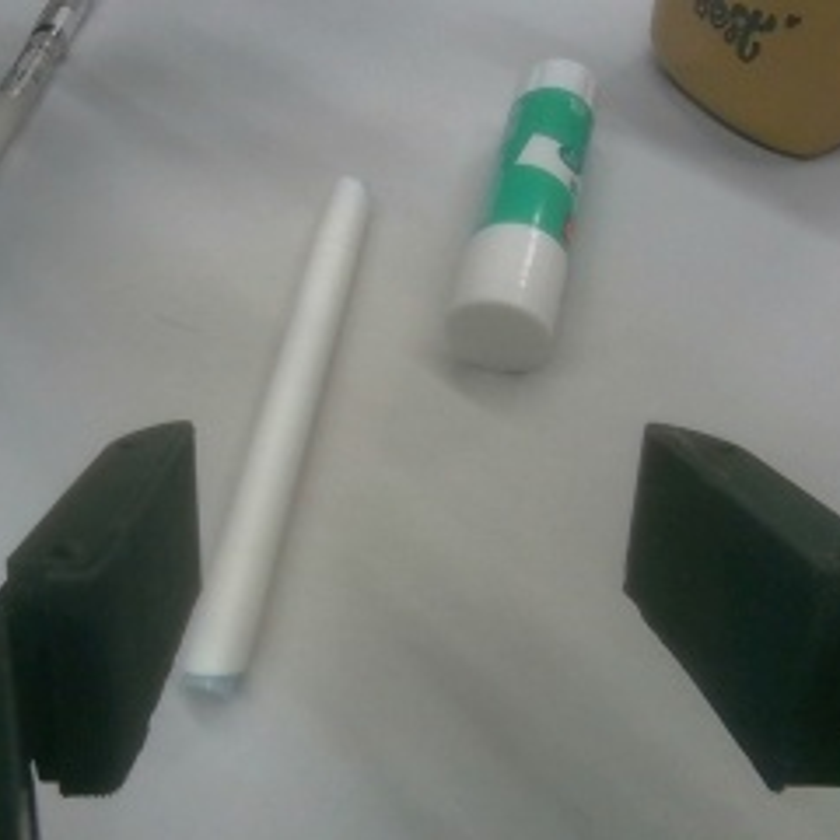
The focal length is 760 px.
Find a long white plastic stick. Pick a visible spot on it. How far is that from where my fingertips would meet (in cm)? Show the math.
Where the fingertips would meet: pixel (405, 465), depth: about 11.2 cm
Long white plastic stick: pixel (288, 435), depth: about 18.0 cm
Ahead = object depth - fingertip depth = 18.0 - 11.2 = 6.8 cm
Right of the fingertips: about -2.2 cm
Down from the fingertips: about -0.3 cm
Total distance = sqrt(ahead^2 + right^2 + down^2) = sqrt(6.8^2 + (-2.2)^2 + (-0.3)^2) = 7.2 cm
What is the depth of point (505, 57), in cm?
26.2
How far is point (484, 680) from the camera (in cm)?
15.1
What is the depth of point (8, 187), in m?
0.25
